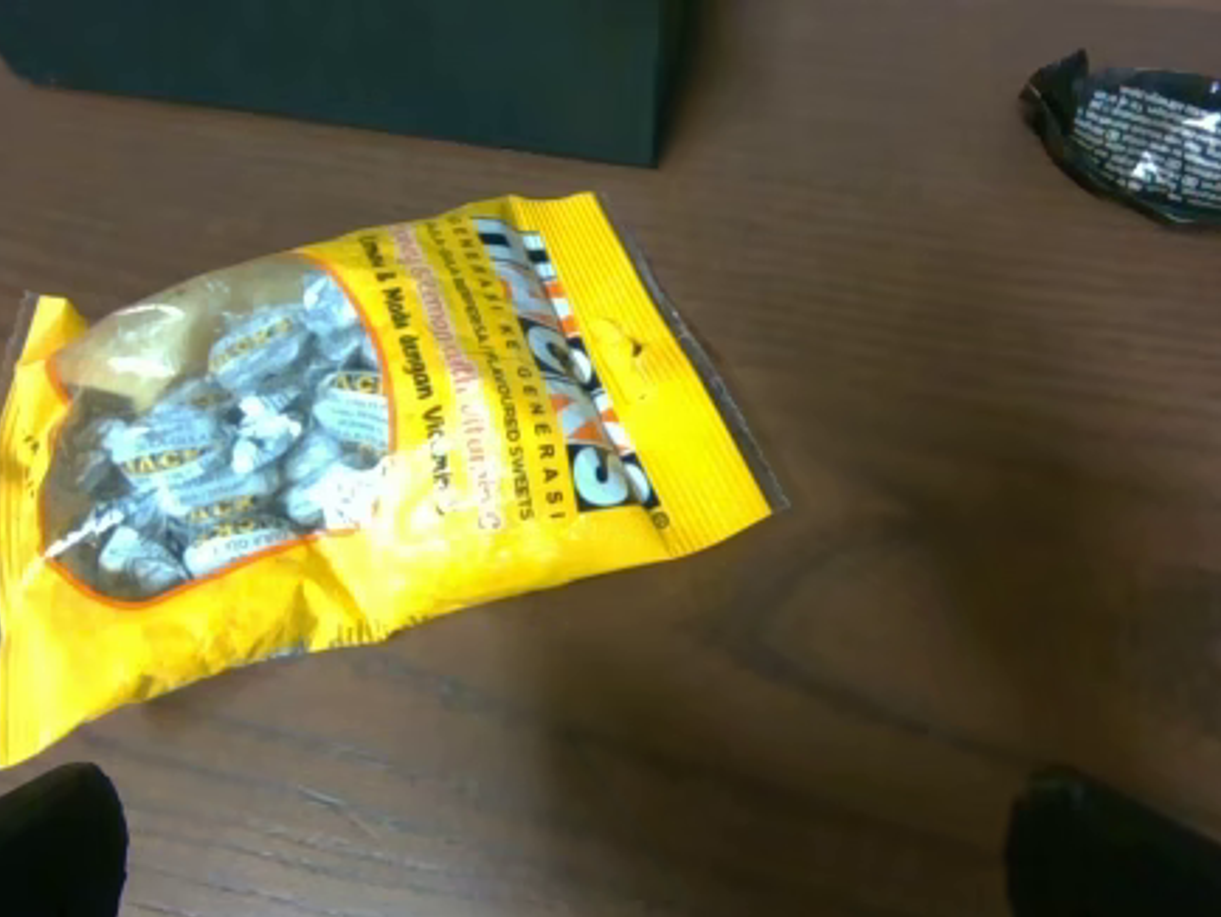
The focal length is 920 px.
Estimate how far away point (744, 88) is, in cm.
26.5
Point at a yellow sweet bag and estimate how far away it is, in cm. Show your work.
Position in the image: (389, 431)
Edge pixels: (269, 258), (386, 633)
Span in pixels = √((386 − 269)² + (633 − 258)²) = 393 px
Actual span ≈ 8.8 cm
Distance = focal length × actual span ÷ span in pixels = 920 × 8.8 ÷ 393 = 20.6 cm
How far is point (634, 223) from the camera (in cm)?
24.9
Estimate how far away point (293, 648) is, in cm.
19.3
